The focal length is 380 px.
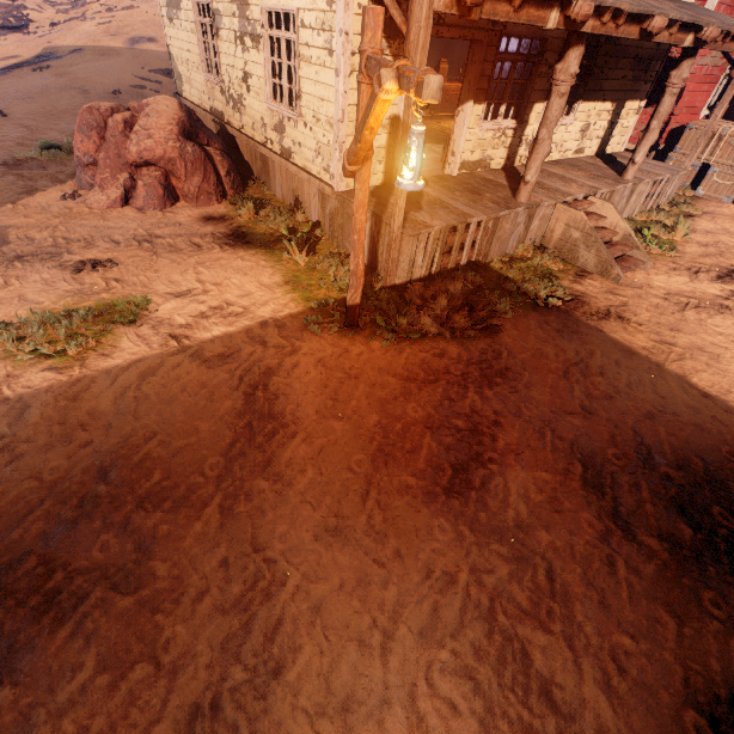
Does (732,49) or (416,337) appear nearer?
(416,337)

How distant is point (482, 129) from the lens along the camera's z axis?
7.80m

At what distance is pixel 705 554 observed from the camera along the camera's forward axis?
3478 millimetres

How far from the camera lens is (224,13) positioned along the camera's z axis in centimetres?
796

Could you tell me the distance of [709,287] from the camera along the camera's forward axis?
24.4 ft

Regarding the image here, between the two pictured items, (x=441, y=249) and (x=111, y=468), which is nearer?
(x=111, y=468)

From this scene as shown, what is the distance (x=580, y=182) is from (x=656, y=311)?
3.69 metres

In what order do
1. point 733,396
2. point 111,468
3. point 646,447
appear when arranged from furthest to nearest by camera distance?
1. point 733,396
2. point 646,447
3. point 111,468

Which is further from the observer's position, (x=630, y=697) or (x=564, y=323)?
(x=564, y=323)

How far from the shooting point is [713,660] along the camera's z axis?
113 inches

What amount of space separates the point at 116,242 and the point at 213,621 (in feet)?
21.9

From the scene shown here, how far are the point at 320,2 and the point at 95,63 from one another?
16.9 meters

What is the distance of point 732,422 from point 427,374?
375cm

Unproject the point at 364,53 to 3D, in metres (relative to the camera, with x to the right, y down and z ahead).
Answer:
(-0.03, -2.84, 3.42)

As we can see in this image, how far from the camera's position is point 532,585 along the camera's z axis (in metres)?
3.15

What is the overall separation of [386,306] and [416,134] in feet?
11.0

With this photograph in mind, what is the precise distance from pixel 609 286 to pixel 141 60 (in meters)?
20.9

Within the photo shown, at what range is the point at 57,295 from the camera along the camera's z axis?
215 inches

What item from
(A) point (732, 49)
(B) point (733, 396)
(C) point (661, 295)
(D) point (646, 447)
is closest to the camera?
(D) point (646, 447)

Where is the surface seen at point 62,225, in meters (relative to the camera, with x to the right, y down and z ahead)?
(-5.68, -2.65, 7.04)

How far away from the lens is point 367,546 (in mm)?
3246

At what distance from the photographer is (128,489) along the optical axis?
3.43 metres

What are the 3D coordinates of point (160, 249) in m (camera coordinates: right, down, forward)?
(-3.66, -2.09, 6.71)
